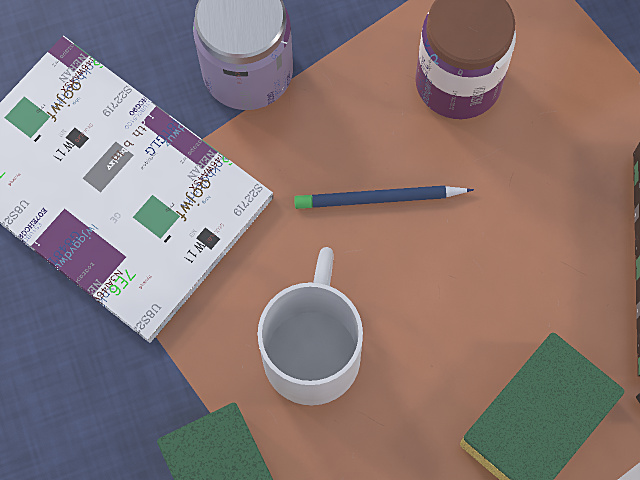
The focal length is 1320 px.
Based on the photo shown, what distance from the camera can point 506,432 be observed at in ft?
3.115

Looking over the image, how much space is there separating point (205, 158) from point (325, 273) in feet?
0.507

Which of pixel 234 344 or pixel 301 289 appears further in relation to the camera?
pixel 234 344

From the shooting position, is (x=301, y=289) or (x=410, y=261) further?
(x=410, y=261)

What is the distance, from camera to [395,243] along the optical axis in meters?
1.030

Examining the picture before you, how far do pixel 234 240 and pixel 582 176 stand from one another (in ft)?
0.915

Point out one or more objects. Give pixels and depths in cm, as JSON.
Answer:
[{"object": "jar", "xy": [464, 56], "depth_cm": 96.2}, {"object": "book", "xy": [117, 189], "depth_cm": 103.1}]

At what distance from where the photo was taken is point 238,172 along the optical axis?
1034mm

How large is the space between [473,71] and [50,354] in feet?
1.256

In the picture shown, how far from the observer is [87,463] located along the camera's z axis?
38.59 inches

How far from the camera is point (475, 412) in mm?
989

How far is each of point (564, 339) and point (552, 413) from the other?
0.243 feet

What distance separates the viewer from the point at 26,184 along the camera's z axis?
3.388 ft

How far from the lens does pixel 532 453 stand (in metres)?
0.945

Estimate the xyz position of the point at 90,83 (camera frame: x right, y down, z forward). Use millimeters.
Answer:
(-183, -125, 1058)

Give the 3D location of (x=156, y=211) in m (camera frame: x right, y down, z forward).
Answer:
(-0.127, -0.022, 1.025)

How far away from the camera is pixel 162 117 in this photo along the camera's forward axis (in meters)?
1.049
